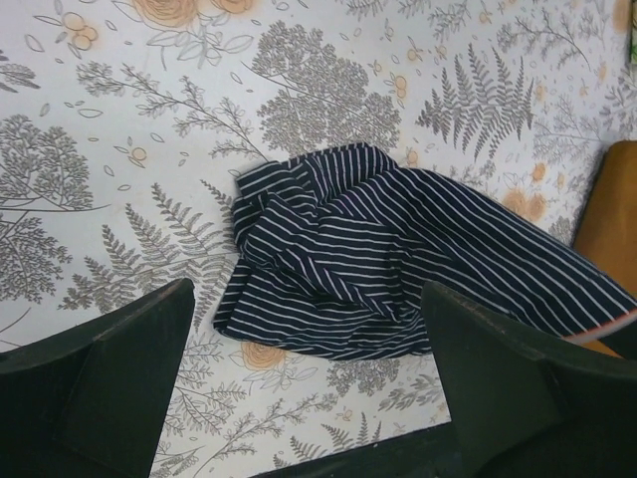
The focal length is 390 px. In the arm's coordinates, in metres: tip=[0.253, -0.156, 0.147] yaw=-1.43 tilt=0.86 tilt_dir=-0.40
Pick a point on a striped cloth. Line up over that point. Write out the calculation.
Striped cloth: at (343, 231)
Where the gripper would land: (209, 241)
Offset right in the image ≈ 0.085 m
Offset up in the image ≈ 0.005 m
Image right, in the arm's axes = (cos(yaw), sin(yaw)) = (cos(-1.43), sin(-1.43)) = (0.140, -0.990)
Image up, in the arm's axes = (-sin(yaw), cos(yaw)) = (0.990, 0.140)
Move = offset right × image right + offset up × image up = 0.085 × (0.140, -0.990) + 0.005 × (0.990, 0.140) = (0.017, -0.083) m
Target = tip + move = (0.253, -0.156) + (0.017, -0.083) = (0.270, -0.239) m
Length of the move = √(0.017² + (-0.083)²) = 0.085 m
Lined up already (within 0.02 m)? 0.085 ≥ 0.02, so no
